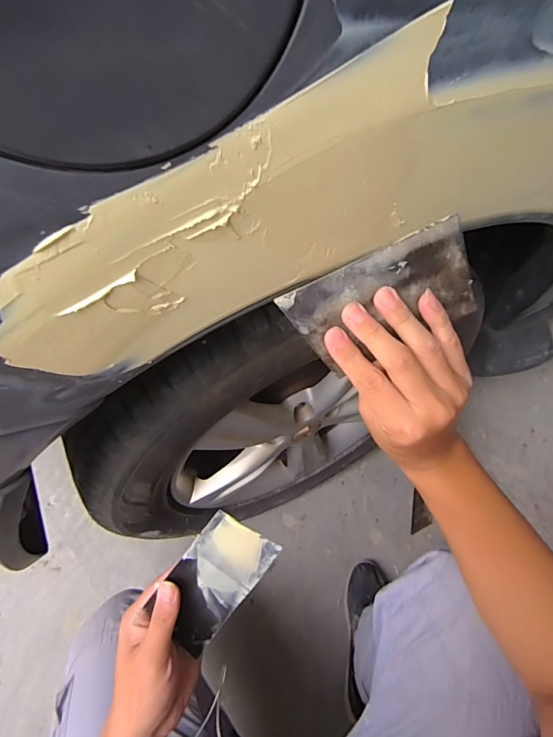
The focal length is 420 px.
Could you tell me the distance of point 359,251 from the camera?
0.877ft

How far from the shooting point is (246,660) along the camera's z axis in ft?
2.53

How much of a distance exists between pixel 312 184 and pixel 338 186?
16mm

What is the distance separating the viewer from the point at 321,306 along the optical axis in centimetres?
28.5

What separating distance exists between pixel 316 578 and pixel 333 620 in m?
0.08

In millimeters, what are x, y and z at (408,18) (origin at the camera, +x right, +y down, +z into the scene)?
(55, -146, 173)

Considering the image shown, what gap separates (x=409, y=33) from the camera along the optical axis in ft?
0.58

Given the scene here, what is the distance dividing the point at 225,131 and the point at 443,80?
0.359 feet

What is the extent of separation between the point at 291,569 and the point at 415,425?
0.70 meters

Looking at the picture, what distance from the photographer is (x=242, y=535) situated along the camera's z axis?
36.8 centimetres

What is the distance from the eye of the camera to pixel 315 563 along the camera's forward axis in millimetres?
873

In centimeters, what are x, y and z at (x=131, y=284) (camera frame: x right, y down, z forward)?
(-7.3, -4.3, 21.0)

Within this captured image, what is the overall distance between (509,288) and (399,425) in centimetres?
51.8

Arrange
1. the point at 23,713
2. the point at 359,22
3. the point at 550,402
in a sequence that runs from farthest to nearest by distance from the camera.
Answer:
the point at 550,402
the point at 23,713
the point at 359,22

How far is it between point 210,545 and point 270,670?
1.887 ft

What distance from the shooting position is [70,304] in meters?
0.21

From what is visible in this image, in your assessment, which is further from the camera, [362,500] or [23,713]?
[362,500]

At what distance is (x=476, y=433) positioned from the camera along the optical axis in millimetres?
1064

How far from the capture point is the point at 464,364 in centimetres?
30.5

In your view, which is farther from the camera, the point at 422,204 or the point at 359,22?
the point at 422,204

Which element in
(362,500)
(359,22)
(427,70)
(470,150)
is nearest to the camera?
(359,22)

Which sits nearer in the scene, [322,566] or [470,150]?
[470,150]

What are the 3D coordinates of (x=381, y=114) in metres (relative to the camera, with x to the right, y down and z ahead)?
(0.048, -0.117, 0.191)
